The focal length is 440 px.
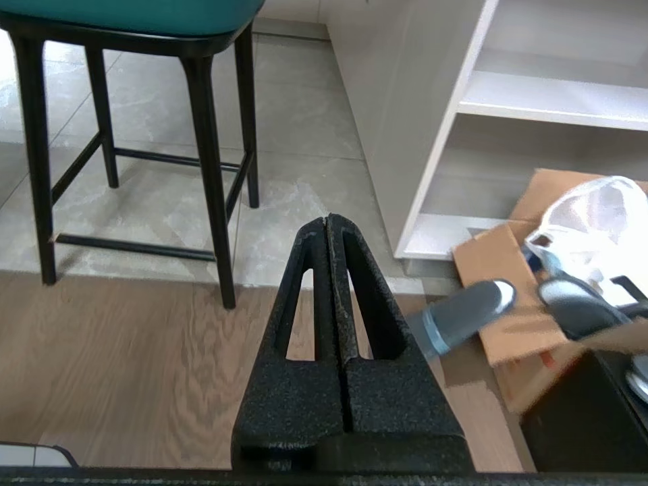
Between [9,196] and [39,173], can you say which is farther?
[9,196]

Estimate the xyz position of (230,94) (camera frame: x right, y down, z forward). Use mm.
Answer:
(-376, -591, 1708)

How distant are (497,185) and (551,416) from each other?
0.666 meters

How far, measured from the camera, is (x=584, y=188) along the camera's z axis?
82.0 cm

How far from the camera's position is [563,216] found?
839mm

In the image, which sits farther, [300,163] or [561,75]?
[300,163]

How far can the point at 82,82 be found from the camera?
1608mm

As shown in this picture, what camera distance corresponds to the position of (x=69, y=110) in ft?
4.728

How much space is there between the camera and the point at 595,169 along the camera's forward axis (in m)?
1.175

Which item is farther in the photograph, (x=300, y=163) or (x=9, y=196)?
(x=300, y=163)

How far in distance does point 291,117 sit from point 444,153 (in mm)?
653

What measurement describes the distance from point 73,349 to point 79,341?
2.1 centimetres

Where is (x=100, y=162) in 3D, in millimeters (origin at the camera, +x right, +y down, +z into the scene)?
(-666, -241, 1245)

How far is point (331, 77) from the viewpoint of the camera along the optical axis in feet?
6.437

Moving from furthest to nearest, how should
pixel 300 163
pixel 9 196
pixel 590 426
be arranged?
pixel 300 163 > pixel 9 196 > pixel 590 426

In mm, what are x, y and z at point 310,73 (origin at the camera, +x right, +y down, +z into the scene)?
(-67, -770, 1970)

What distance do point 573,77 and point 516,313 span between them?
0.524 meters

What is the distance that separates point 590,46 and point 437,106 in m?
0.526

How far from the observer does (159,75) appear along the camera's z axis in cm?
176.3

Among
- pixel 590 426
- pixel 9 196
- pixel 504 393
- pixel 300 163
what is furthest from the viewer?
pixel 300 163

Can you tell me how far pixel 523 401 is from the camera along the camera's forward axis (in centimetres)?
81.5

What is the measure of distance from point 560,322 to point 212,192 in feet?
2.001

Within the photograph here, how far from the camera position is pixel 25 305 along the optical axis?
0.840m
